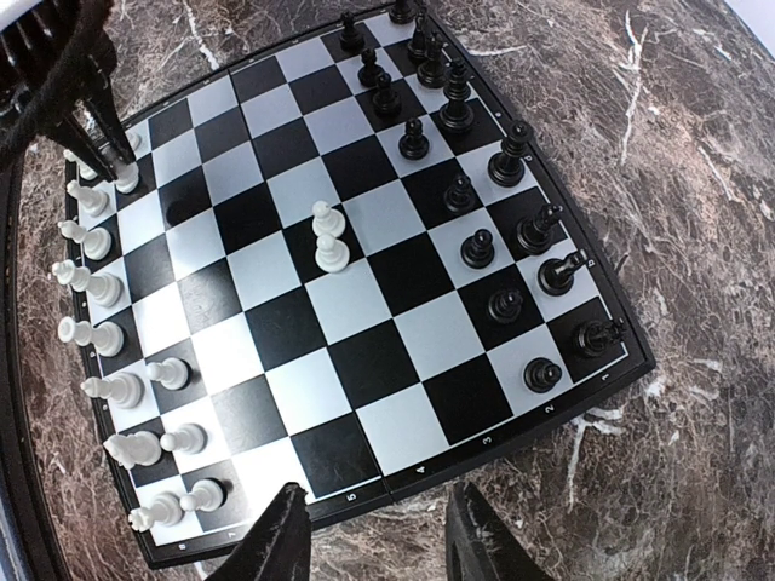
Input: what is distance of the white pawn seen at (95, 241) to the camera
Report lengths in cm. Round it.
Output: 20 centimetres
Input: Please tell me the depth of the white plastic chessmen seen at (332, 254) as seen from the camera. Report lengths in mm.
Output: 189 millimetres
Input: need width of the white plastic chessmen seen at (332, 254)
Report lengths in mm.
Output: 15 millimetres
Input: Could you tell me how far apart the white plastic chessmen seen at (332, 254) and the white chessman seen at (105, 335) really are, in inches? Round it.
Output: 5 inches
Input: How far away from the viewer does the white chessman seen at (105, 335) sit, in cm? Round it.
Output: 19 centimetres
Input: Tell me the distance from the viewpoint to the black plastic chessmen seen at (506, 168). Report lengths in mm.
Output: 189 millimetres
